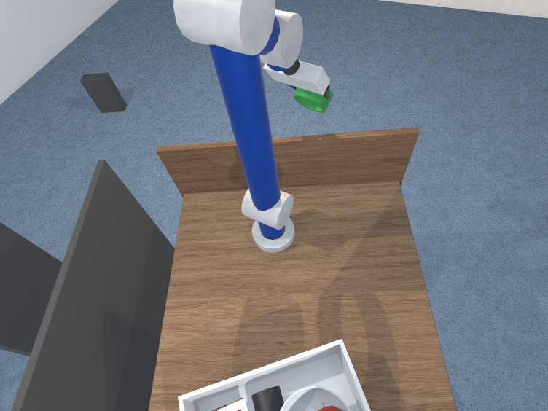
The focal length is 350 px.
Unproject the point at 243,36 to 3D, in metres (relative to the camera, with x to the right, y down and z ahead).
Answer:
(-0.041, -0.226, 0.461)

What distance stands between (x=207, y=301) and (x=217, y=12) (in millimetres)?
757

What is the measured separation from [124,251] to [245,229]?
1.378ft

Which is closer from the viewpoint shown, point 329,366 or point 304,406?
point 304,406

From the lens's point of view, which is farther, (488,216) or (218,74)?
(488,216)

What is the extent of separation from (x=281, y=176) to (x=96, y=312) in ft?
2.214

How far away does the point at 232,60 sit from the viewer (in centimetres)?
52.0

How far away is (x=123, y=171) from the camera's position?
2.315 metres

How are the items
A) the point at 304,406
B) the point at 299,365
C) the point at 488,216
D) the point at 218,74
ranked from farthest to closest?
the point at 488,216, the point at 299,365, the point at 304,406, the point at 218,74

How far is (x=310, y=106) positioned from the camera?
0.985 metres

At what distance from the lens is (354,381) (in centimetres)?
73.5

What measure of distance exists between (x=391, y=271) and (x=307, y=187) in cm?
37.7

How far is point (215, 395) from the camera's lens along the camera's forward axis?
2.739 feet

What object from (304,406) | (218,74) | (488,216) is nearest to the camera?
(218,74)

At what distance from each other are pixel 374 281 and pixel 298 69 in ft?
1.955

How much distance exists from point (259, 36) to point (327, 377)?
0.766 m

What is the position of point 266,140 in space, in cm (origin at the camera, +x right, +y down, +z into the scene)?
(-1.5, -13.0, 68.8)

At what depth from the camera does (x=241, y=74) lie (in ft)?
1.781

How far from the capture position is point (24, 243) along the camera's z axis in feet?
5.227

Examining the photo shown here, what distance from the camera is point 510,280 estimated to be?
5.538 ft

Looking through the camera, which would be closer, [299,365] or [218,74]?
[218,74]

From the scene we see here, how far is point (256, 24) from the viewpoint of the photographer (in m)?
0.480

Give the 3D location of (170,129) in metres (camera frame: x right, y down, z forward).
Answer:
(-0.743, -0.549, 2.488)
